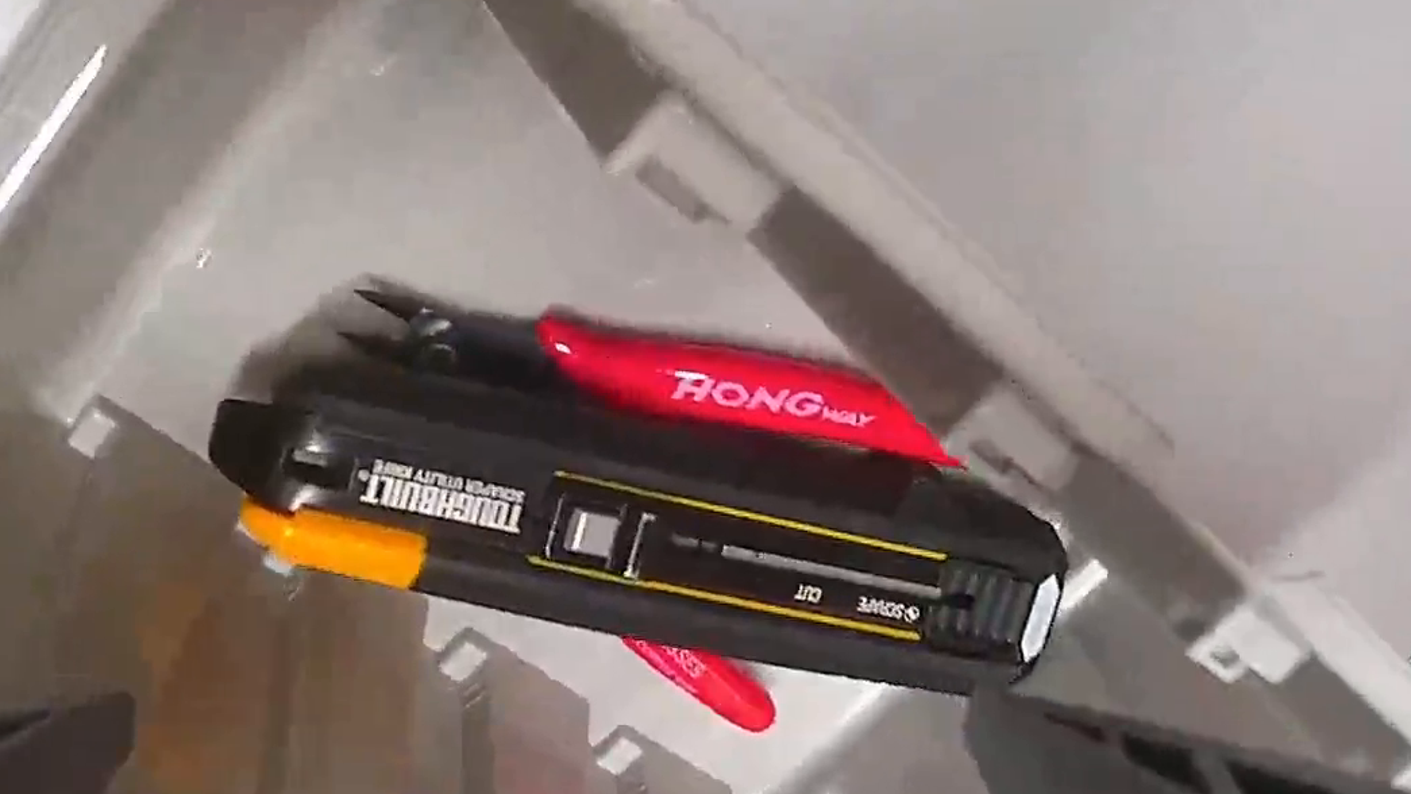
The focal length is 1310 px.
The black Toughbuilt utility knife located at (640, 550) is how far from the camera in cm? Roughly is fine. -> 23 cm
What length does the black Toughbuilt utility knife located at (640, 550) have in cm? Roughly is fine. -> 16 cm
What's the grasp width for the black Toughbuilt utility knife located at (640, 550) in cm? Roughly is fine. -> 4 cm
